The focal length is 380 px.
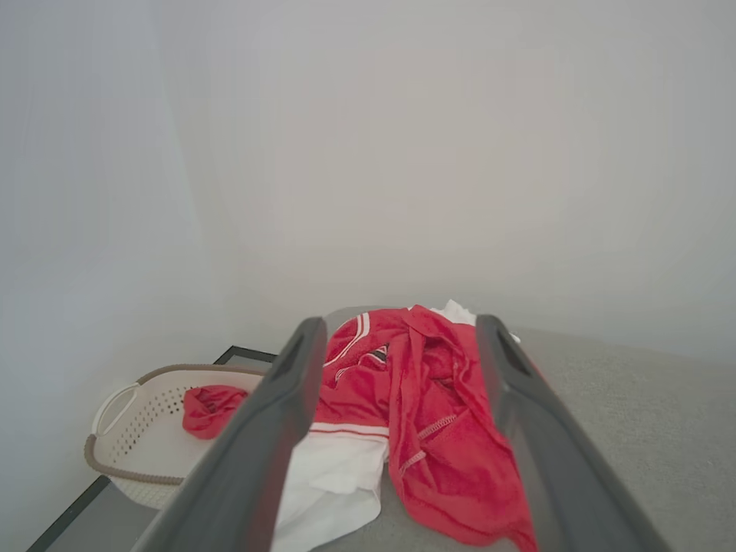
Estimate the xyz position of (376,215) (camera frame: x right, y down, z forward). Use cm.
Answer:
(1.7, -10.9, 68.4)

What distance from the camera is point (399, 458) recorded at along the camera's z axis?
30.5 cm

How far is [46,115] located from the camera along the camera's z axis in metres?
0.568

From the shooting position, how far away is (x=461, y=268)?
0.670 meters

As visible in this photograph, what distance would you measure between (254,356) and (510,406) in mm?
984

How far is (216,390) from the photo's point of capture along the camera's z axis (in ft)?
2.479

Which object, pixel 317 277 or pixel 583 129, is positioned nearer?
pixel 583 129

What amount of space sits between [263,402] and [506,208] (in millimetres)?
590

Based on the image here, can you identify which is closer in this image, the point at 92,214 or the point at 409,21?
the point at 409,21

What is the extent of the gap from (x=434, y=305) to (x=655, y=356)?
1.235 ft

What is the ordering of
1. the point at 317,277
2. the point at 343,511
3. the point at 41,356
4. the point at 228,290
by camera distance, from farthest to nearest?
the point at 228,290 > the point at 317,277 > the point at 41,356 > the point at 343,511

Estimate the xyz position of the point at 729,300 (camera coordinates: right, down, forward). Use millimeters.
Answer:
(583, 37, 536)

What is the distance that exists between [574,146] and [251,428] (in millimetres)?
597

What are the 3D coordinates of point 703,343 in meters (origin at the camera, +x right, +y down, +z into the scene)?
(0.580, 0.117, 0.580)

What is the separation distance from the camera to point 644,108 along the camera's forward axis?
1.560 ft

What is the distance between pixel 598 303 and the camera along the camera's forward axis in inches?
24.04

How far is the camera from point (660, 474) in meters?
0.288

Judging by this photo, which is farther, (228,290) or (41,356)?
(228,290)

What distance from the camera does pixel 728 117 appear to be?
44.5 centimetres

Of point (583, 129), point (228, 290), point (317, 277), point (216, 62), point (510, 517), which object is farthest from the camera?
point (228, 290)

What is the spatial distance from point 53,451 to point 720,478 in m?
0.884

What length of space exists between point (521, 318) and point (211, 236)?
66.3 centimetres

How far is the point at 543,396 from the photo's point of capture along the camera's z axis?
73mm
